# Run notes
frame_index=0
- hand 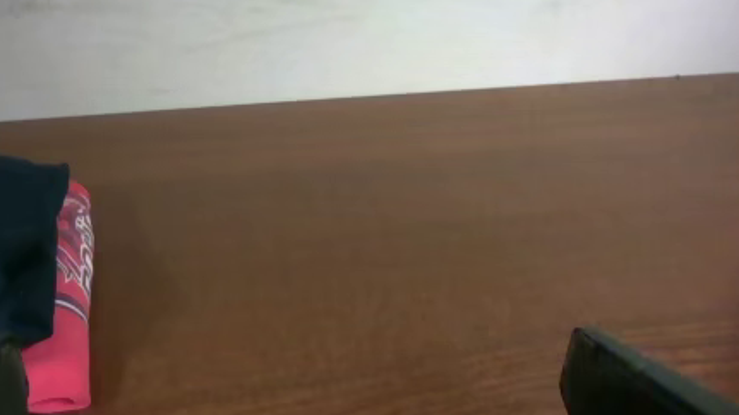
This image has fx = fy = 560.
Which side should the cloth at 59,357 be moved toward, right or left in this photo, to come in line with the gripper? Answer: Right.
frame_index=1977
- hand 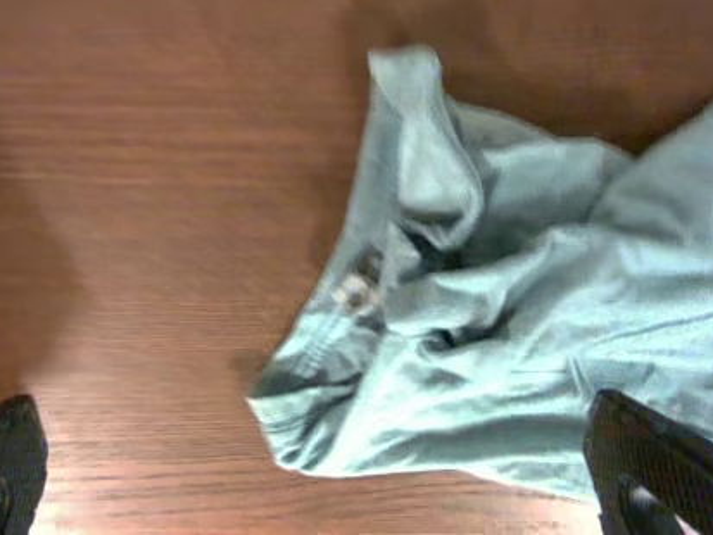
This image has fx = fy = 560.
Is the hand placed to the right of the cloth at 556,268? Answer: No.
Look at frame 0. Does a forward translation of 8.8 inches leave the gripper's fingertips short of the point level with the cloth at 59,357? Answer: No.
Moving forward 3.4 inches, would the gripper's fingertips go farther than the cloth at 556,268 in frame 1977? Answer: No.
